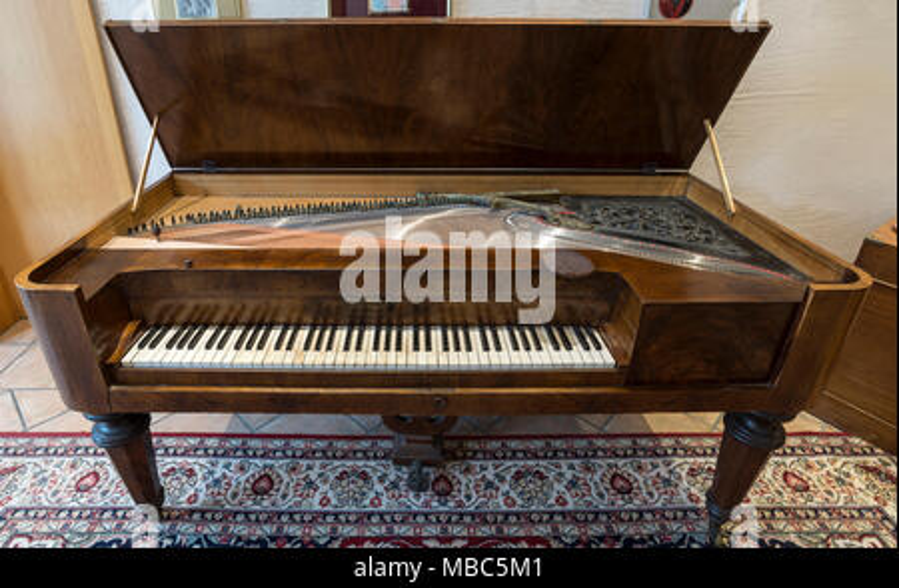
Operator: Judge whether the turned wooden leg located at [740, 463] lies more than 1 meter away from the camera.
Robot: yes
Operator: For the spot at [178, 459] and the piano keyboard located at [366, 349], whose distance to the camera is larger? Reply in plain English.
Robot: Of the two, the spot at [178, 459] and the piano keyboard located at [366, 349], the farther is the spot at [178, 459].
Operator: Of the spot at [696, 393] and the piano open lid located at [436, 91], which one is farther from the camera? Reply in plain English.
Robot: Of the piano open lid located at [436, 91] and the spot at [696, 393], the more remote from the camera is the piano open lid located at [436, 91].
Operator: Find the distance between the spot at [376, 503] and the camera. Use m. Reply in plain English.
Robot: In camera coordinates, the spot at [376, 503] has a depth of 1.76 meters.
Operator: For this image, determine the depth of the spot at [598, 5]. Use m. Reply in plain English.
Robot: The camera is separated from the spot at [598, 5] by 1.93 meters.
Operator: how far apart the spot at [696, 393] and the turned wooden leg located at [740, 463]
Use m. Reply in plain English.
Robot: From the spot at [696, 393] to the turned wooden leg located at [740, 463] it is 0.30 meters.
